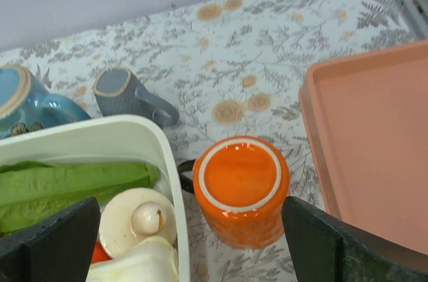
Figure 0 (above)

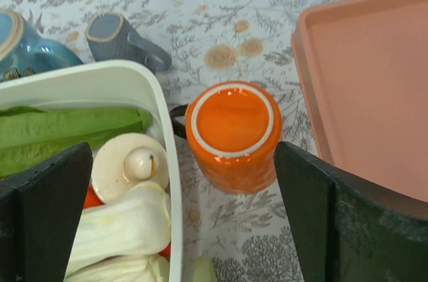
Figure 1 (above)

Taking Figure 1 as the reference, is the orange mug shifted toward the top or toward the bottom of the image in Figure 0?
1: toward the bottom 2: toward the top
1
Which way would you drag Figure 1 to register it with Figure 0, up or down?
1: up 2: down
2
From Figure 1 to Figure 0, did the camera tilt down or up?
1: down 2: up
2
